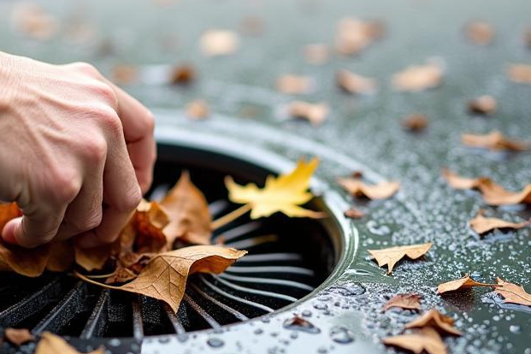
**90 centimeters: is the circular drain vent farther than that from the camera? Write 1 for yes and 0 for no.**
0

**From the camera's point of view, is the spot at column 293, row 131 or the spot at column 129, row 257 farther away? Answer in a sentence.**
Between the spot at column 129, row 257 and the spot at column 293, row 131, the one lying at greater depth is the spot at column 293, row 131.

**Where along the depth axis is the dry brown leaf near column 178, row 270, counting from the camera? Answer in a sentence.**
The scene depth at the dry brown leaf near column 178, row 270 is 60.1 centimeters.

**Estimate the camera's range to the spot at column 386, row 204. Answer in a sentence.**
The spot at column 386, row 204 has a depth from the camera of 66.3 centimeters.

